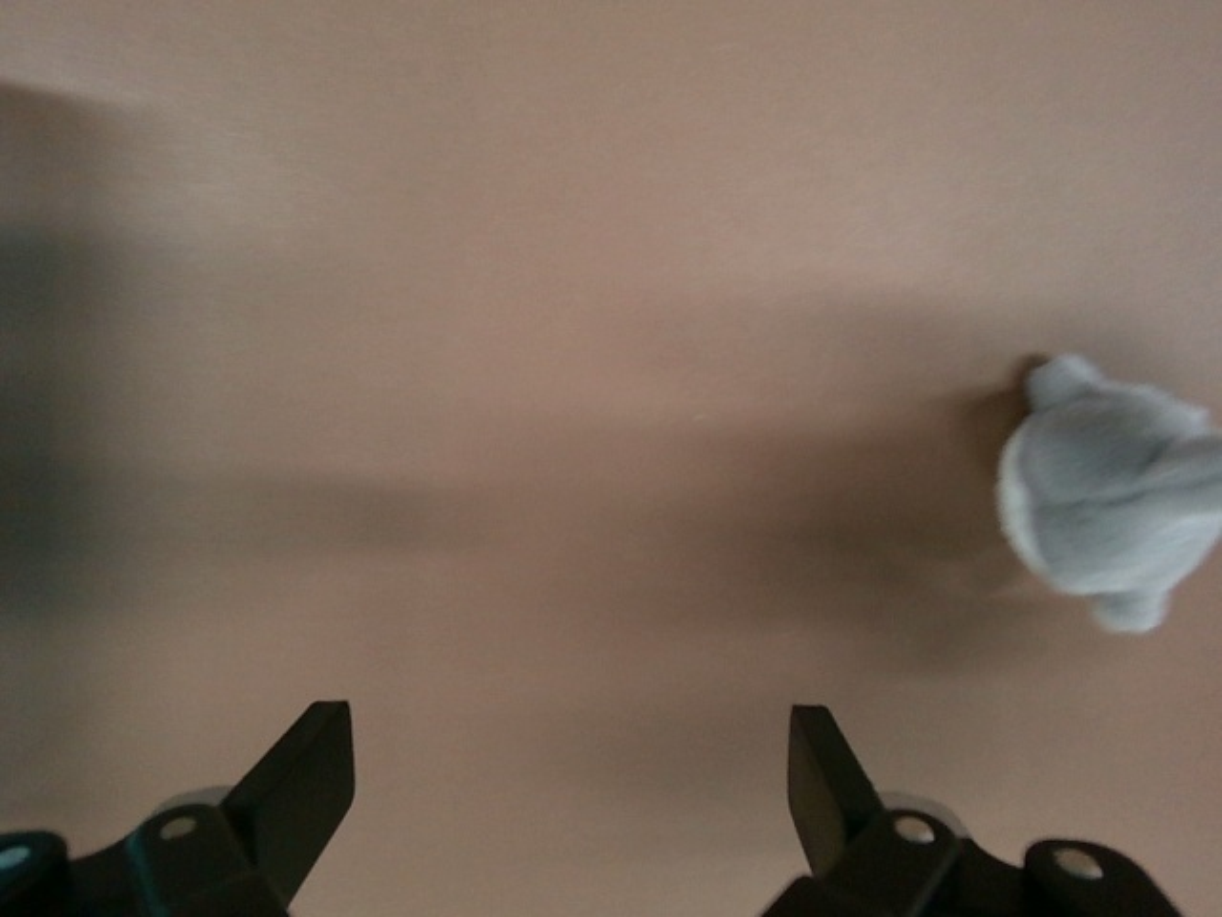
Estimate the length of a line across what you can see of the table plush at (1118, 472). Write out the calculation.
Real size ≈ 8.5 cm
Opposite edges: (1069, 595), (1153, 388)
Size in the image = √((1153 − 1069)² + (595 − 388)²) = 223 px
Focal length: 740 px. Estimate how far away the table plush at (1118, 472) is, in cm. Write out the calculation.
Distance from the camera = focal length × real size ÷ size in the image = 740 × 8.5 ÷ 223 = 28.2 cm
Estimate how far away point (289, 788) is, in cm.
12.4
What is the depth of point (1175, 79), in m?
0.29
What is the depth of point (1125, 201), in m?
0.30
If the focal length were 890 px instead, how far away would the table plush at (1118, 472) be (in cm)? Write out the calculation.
Distance from the camera = focal length × real size ÷ size in the image = 890 × 8.5 ÷ 223 = 33.9 cm
